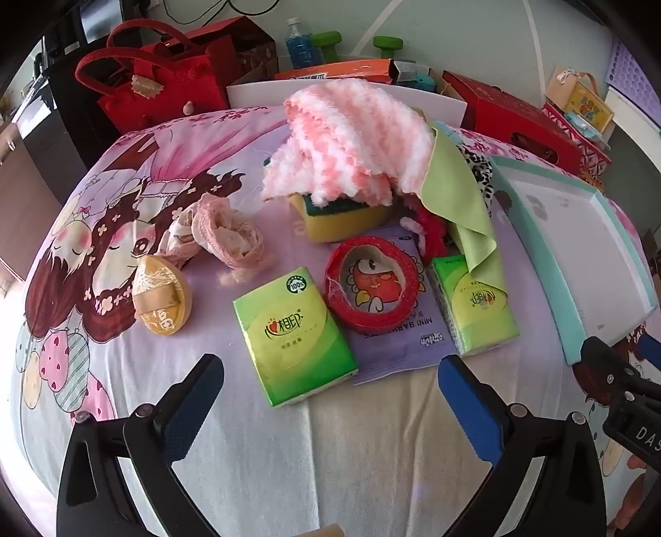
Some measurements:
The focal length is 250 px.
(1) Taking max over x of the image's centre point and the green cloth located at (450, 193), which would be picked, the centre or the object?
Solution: The object.
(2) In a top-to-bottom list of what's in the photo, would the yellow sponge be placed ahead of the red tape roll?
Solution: Yes.
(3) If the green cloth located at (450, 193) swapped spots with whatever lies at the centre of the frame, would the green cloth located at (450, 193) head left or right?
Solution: Left.
